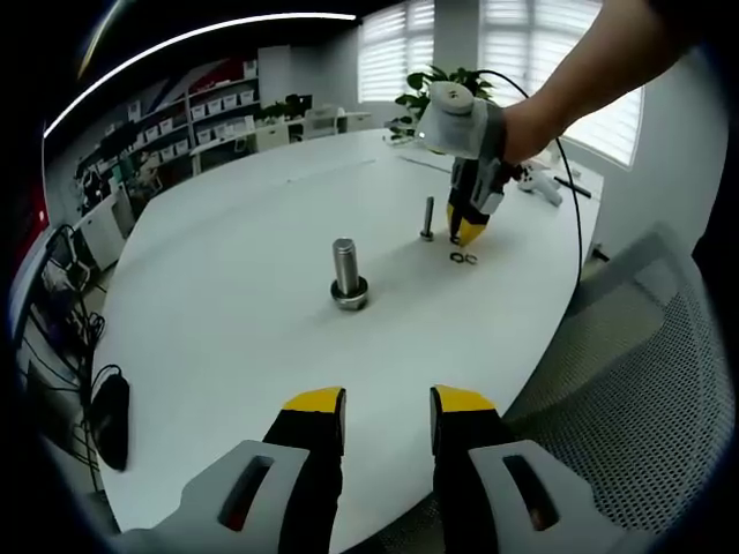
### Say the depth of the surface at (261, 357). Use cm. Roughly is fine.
approximately 19 cm

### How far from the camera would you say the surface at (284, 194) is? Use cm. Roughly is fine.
approximately 47 cm

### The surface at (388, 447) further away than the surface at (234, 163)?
nope

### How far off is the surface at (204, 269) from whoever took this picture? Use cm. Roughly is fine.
approximately 29 cm

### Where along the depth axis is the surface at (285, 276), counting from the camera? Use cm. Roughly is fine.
approximately 27 cm

